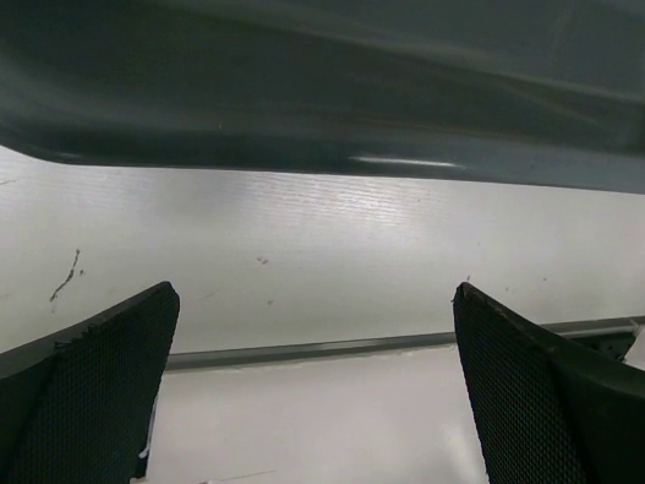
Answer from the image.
the spot at pixel x=116, y=404 distance from lens:
10.8 cm
the spot at pixel x=108, y=11 distance from lens:
19.4 cm
the spot at pixel x=239, y=68 distance from lens:
18.2 cm
the spot at pixel x=55, y=23 distance from lens:
14.4 cm
the spot at pixel x=367, y=158 distance from lens:
15.9 cm
